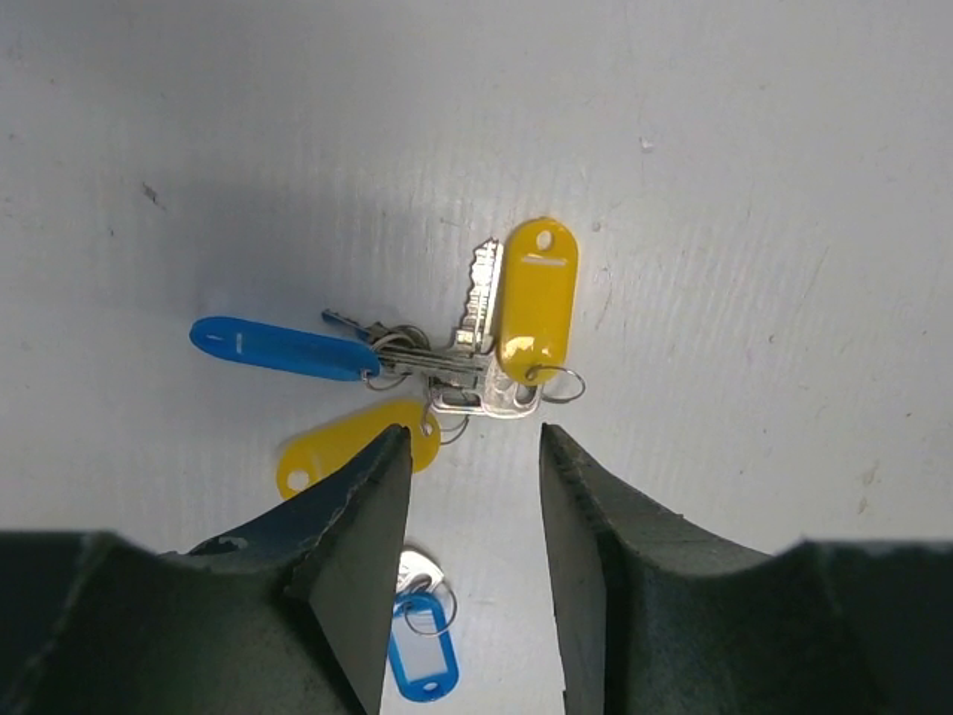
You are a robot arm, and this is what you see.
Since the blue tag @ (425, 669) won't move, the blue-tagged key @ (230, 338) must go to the right in the image to meet it.
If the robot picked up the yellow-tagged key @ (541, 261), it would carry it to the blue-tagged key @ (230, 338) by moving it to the left in the frame.
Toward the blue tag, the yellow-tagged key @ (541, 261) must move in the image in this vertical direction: down.
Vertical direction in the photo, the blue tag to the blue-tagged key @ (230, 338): up.
